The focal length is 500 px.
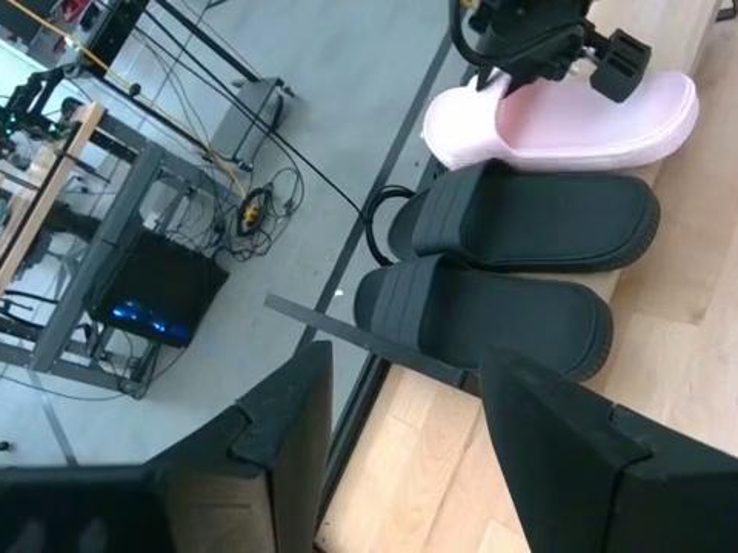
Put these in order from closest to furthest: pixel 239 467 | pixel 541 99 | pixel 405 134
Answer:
pixel 239 467 → pixel 541 99 → pixel 405 134

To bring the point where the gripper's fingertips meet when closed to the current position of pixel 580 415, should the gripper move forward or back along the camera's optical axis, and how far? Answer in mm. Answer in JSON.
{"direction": "back", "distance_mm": 38}

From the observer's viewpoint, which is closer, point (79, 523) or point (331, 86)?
point (79, 523)

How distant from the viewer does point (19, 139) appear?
236.5 cm

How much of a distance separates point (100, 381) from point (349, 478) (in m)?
2.456

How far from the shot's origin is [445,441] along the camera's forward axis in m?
0.453

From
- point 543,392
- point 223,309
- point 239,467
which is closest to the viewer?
point 239,467

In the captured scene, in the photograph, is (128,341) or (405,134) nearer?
(405,134)

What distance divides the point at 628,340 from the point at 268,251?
6.739ft

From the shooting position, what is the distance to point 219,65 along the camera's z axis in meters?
3.028

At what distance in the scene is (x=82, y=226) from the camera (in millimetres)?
2411

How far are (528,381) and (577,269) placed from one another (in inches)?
12.24

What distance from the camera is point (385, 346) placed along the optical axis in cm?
30.7

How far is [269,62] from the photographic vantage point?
124.29 inches

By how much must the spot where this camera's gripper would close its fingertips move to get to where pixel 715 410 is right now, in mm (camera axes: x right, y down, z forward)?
(226, 71, 226)

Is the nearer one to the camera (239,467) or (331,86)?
(239,467)

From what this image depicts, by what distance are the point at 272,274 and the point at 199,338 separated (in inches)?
21.48

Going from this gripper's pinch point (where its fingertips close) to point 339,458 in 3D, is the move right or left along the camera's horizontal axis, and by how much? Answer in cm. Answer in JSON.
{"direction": "left", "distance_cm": 4.0}

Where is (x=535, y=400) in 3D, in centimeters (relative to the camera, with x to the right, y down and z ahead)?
(2.7, 2.0, 7.9)

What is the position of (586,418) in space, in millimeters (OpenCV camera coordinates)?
(31, 20, 70)

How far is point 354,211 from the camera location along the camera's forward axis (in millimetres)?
2032

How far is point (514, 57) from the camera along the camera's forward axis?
0.341 meters

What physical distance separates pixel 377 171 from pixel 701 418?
1.803m

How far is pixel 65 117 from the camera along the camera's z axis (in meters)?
2.326

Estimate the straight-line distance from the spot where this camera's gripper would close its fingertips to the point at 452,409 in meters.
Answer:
0.374

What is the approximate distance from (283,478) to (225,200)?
278.6 cm

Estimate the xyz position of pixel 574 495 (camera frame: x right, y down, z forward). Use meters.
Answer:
(0.029, 0.031, 0.069)
